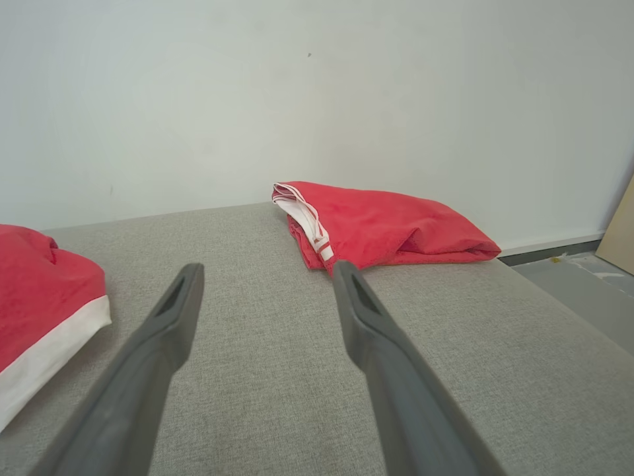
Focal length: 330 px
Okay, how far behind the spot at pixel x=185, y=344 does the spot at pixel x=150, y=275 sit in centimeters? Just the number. 21.2
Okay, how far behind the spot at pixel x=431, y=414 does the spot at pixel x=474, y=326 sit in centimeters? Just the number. 20.6
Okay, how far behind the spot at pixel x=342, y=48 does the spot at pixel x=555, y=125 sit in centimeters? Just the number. 20.7
